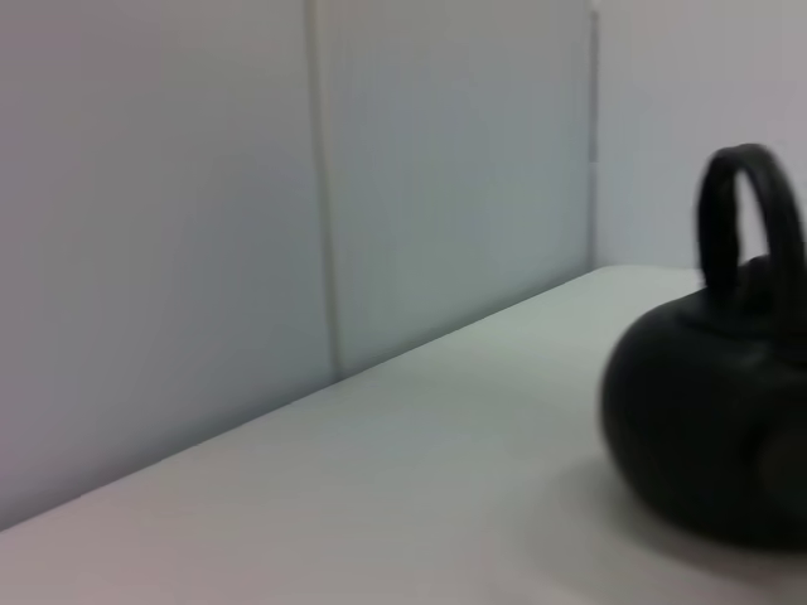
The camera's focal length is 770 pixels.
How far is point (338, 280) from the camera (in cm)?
54.2
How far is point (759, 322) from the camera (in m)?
0.294
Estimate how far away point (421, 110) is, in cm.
58.8
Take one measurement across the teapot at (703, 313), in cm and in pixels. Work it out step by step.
Actual size ≈ 15.0 cm
Endpoints: (703, 174), (703, 535)
Apparent size = 535 - 174 = 361 px
